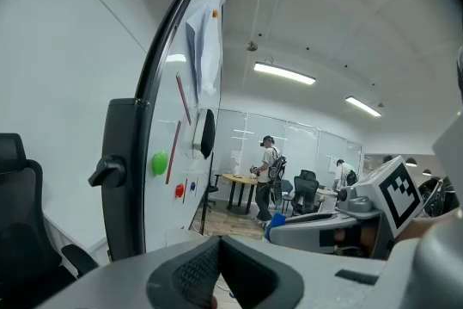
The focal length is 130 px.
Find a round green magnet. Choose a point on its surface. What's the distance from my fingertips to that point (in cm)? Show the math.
Where the fingertips would meet: at (226, 232), depth ≈ 11.0 cm
Round green magnet: at (160, 162), depth ≈ 14.1 cm
Ahead = object depth − fingertip depth = 14.1 − 11.0 = 3.1 cm
Right of the fingertips ≈ -7.4 cm
Down from the fingertips ≈ -6.5 cm
Total distance = √(ahead² + right² + down²) = √(3.1² + (-7.4)² + (-6.5)²) = 10.3 cm
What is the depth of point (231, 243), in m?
0.09
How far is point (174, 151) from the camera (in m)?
0.21
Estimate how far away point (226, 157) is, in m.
3.30
